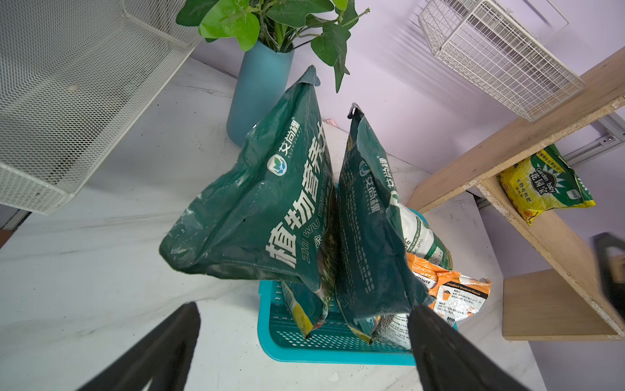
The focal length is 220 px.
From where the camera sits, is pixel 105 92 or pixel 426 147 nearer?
pixel 105 92

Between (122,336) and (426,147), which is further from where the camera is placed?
(426,147)

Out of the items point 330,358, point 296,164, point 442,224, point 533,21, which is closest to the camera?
point 296,164

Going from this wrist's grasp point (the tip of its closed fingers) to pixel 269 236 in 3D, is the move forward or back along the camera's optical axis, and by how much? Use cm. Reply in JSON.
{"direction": "forward", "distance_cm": 6.4}

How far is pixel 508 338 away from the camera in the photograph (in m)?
0.566

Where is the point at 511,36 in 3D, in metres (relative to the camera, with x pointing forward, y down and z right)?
(0.450, -0.301, 0.417)

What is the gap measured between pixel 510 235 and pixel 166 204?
3.329 ft

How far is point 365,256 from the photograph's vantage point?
19.6cm

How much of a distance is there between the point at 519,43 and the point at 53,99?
79.1 cm

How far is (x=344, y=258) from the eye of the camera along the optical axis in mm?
240

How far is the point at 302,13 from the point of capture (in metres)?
0.217

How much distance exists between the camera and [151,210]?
0.356 metres

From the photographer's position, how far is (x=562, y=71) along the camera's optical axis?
405 mm

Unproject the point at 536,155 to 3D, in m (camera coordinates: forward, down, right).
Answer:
(0.396, -0.063, 0.412)

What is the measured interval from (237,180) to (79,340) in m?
0.300

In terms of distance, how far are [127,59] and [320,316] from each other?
0.432m

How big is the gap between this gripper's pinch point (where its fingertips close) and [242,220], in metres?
0.078

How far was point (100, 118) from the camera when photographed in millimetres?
260

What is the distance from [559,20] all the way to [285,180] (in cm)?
67.1

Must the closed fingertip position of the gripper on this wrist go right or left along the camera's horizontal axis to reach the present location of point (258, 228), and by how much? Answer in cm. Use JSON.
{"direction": "left", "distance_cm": 3.6}

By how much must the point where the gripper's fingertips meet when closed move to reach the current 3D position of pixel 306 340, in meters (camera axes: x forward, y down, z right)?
(0.201, 0.136, -0.004)

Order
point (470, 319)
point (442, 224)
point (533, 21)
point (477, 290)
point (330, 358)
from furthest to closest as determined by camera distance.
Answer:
point (442, 224) > point (470, 319) > point (533, 21) > point (477, 290) > point (330, 358)

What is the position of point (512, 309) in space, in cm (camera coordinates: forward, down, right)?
(60.1, 30.0, 56.0)

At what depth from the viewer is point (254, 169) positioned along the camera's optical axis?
16.8 centimetres

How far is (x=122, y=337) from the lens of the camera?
0.276 metres

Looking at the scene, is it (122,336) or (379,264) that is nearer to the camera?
(379,264)

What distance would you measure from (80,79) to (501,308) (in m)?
1.014
